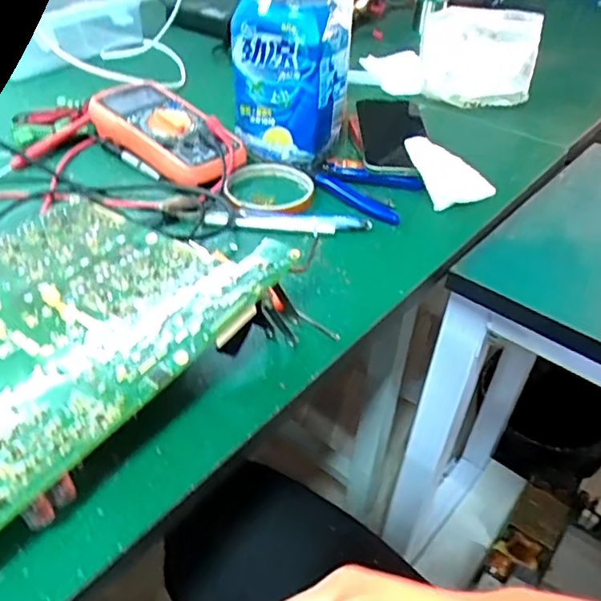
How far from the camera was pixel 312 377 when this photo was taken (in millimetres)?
380

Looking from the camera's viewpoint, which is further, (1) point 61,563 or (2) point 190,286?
(2) point 190,286

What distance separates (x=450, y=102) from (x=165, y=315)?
0.55m

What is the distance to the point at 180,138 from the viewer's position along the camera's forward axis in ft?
1.84

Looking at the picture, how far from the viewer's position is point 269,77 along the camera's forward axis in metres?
0.54

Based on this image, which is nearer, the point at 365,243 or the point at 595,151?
the point at 365,243

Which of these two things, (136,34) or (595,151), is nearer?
(595,151)

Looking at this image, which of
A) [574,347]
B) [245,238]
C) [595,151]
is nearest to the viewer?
[574,347]

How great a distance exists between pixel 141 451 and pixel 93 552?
6.0 cm

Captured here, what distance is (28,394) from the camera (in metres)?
0.30

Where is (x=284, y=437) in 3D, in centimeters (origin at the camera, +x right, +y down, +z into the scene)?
(-2.8, 24.9, 106.8)

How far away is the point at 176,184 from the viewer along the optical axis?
0.55 m

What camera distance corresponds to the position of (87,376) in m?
0.30

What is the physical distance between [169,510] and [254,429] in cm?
6.6

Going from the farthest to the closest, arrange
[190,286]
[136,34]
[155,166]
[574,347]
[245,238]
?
[136,34] > [155,166] > [245,238] > [574,347] > [190,286]

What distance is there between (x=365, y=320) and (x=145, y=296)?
16.2 cm

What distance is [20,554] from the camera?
28.2cm

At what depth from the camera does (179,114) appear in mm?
589

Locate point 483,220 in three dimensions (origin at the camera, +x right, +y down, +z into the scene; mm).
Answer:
(174, -76, 558)

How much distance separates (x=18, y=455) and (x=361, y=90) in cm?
66.9

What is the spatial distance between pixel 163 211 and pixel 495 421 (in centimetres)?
72.0

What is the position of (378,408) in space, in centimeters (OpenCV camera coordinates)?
(12.3, 16.9, 92.2)

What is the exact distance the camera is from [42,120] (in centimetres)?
64.4
